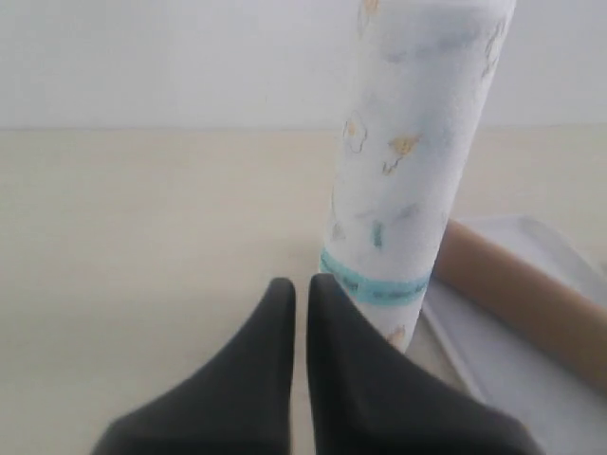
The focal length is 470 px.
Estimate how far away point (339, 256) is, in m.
0.313
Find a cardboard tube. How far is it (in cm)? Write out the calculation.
Pixel: (553, 315)
Edges: (514, 327), (548, 277)
Apparent size = sqrt((548 - 514)^2 + (327 - 277)^2) = 60 px
Real size: about 4.8 cm
Depth = focal length * real size / apparent size = 470 * 4.8 / 60 = 37.6 cm
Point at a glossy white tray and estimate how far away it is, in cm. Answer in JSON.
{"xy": [500, 367], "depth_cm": 35.5}
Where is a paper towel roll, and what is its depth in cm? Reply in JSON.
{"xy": [429, 52], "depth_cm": 23.4}
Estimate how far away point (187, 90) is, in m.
0.635
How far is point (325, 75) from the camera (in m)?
0.657
